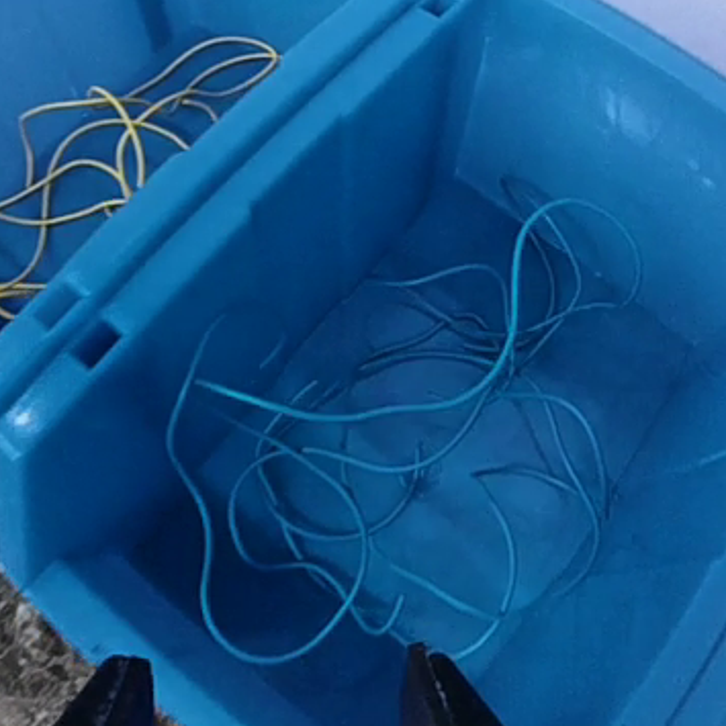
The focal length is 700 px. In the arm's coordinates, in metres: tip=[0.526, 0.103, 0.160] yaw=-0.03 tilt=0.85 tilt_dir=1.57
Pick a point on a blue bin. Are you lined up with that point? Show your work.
Blue bin: at (508, 74)
Where the gripper would land if lowered vertically: (292, 649)
Offset right in the picture ≈ 0.077 m
Offset up in the picture ≈ 0.176 m
Picture right, in the arm's axes = (cos(yaw), sin(yaw)) = (cos(-0.03), sin(-0.03)) = (1.000, -0.030)
Picture up, in the arm's axes = (-sin(yaw), cos(yaw)) = (0.030, 1.000)
Move = offset right × picture right + offset up × picture up = 0.077 × (1.000, -0.030) + 0.176 × (0.030, 1.000) = (0.082, 0.174) m
New position = tip + move = (0.526, 0.103) + (0.082, 0.174) = (0.608, 0.277) m
Length of the move = √(0.082² + 0.174²) = 0.192 m
Lined up (within 0.02 m)? 0.192 ≥ 0.02, so no
